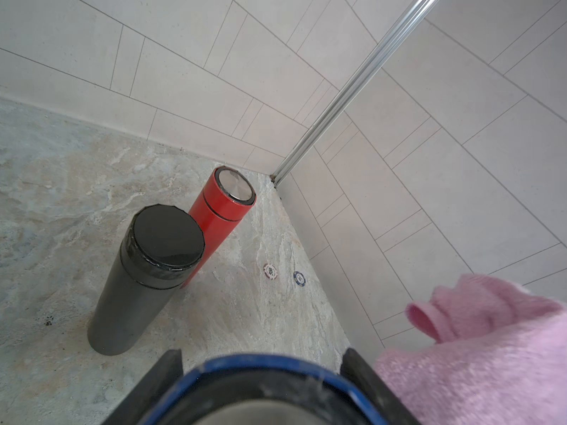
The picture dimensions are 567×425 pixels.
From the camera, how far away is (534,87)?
49.3 centimetres

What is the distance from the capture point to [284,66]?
1.970ft

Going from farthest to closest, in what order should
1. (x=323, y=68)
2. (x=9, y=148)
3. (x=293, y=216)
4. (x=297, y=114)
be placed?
(x=293, y=216)
(x=297, y=114)
(x=323, y=68)
(x=9, y=148)

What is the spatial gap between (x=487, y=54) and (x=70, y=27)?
0.787 meters

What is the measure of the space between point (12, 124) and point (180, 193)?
0.294 m

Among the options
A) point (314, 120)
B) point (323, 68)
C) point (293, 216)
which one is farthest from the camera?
point (293, 216)

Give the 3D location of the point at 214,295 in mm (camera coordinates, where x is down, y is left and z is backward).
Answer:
(147, 132, -431)

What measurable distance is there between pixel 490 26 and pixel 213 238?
2.236ft

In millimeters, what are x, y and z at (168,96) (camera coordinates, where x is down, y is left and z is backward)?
(-247, 264, -527)

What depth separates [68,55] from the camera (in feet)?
1.314

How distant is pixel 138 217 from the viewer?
179 mm

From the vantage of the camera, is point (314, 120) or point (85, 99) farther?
point (314, 120)

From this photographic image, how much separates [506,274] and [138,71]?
807 mm

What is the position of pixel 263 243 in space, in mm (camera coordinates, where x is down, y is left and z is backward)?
(77, 56, -615)

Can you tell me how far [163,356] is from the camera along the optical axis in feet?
0.266

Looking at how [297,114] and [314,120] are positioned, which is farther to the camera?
[314,120]

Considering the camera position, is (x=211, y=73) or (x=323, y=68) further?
(x=323, y=68)

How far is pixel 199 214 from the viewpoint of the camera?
29.8 cm

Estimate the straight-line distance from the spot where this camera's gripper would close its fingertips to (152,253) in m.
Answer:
0.122

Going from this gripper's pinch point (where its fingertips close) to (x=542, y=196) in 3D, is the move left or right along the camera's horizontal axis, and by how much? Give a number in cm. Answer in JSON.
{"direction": "right", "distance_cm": 46.2}

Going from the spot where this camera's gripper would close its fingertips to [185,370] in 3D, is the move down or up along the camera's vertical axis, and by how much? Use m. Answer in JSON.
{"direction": "down", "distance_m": 0.163}

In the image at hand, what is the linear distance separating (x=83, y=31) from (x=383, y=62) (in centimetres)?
68.1

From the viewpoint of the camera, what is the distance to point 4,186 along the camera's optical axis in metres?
0.309

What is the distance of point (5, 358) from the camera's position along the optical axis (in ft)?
0.721

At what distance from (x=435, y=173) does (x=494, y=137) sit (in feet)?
0.360

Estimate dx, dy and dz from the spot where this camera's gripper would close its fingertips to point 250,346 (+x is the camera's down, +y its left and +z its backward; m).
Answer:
(0.174, 0.053, -0.326)

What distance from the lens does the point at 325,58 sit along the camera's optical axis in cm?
63.5
